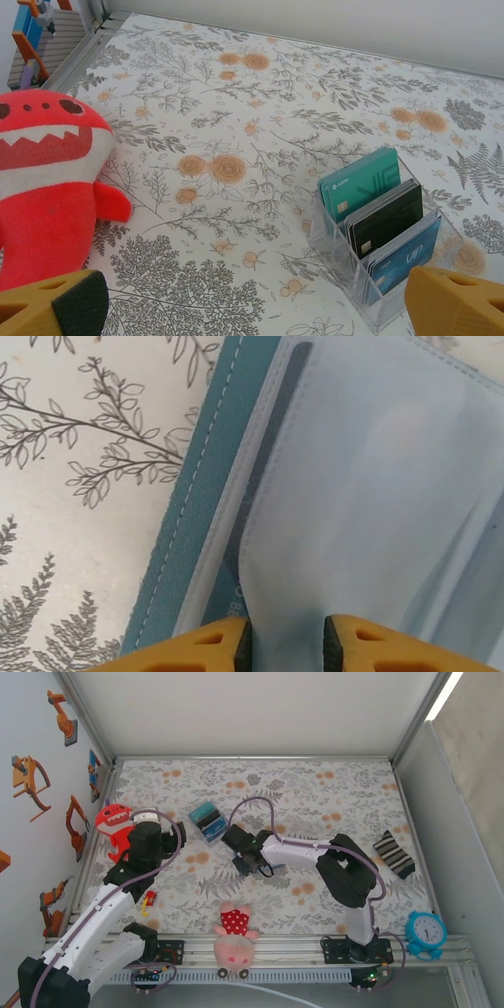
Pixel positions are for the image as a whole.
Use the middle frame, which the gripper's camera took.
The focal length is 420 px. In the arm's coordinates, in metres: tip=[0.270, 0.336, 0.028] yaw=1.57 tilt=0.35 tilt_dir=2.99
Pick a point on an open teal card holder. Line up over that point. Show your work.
Open teal card holder: at (217, 443)
Spot straight below the gripper: (289, 636)
Gap right in the image: about -0.015 m
Gap up in the image: about 0.043 m
Image right, in the arm's axes = (cos(yaw), sin(yaw)) = (cos(1.57), sin(1.57)) = (0.001, 1.000)
Image up, in the arm's axes = (-sin(yaw), cos(yaw)) = (-1.000, 0.001)
Move = gap right * image right + gap up * image up = -0.015 * (0.001, 1.000) + 0.043 * (-1.000, 0.001) = (-0.043, -0.015) m
Target = tip + move = (0.270, 0.336) + (-0.043, -0.015) = (0.227, 0.321) m
Distance to move = sqrt((-0.043)^2 + (-0.015)^2) = 0.046 m
Lined up to begin with (within 0.02 m)? 0.046 >= 0.02, so no
